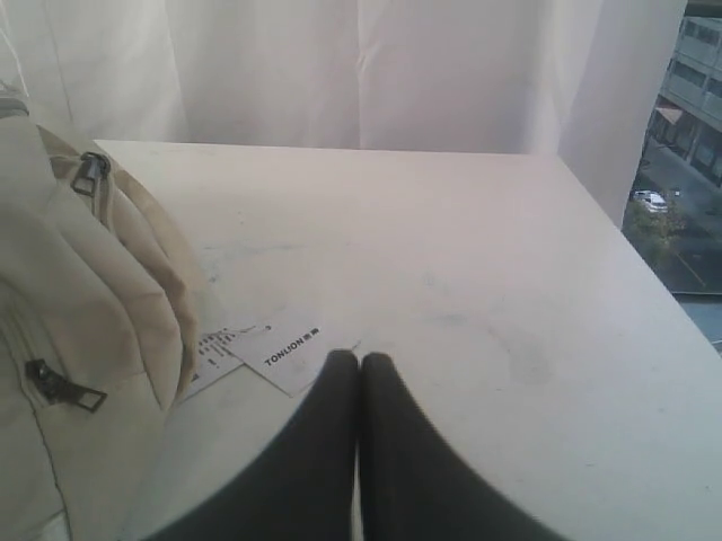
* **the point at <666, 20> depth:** 0.604 m
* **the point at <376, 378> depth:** 0.102 m
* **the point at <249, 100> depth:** 0.724 m
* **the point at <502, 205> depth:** 0.590 m
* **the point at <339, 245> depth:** 0.515 m
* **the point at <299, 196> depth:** 0.608 m
